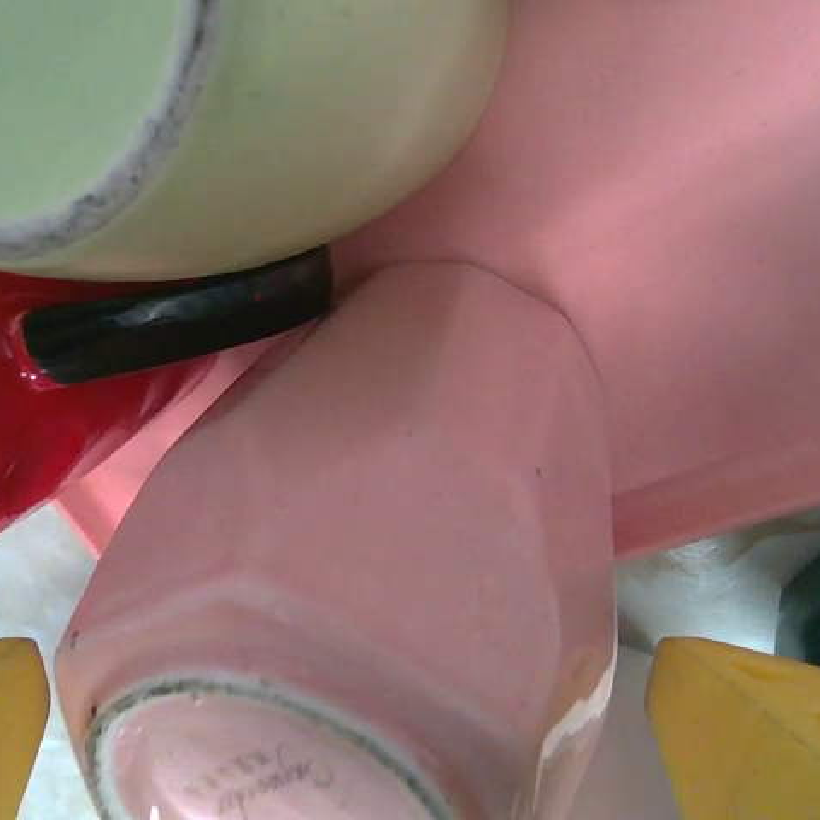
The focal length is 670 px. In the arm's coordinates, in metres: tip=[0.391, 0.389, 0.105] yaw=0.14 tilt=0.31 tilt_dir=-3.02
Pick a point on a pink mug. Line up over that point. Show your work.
Pink mug: pixel (378, 566)
Spot straight below the gripper: (348, 671)
Gap right in the image ≈ 0.007 m
Gap up in the image ≈ 0.027 m
Image right, in the arm's axes = (cos(yaw), sin(yaw)) = (cos(0.14), sin(0.14)) = (0.990, 0.140)
Image up, in the arm's axes = (-sin(yaw), cos(yaw)) = (-0.140, 0.990)
Move = gap right * image right + gap up * image up = 0.007 * (0.990, 0.140) + 0.027 * (-0.140, 0.990) = (0.003, 0.028) m
Goal = tip + move = (0.391, 0.389) + (0.003, 0.028) = (0.394, 0.417) m
Distance to move = sqrt(0.003^2 + 0.028^2) = 0.028 m
Lined up before the move (within 0.02 m)? 0.028 >= 0.02, so no
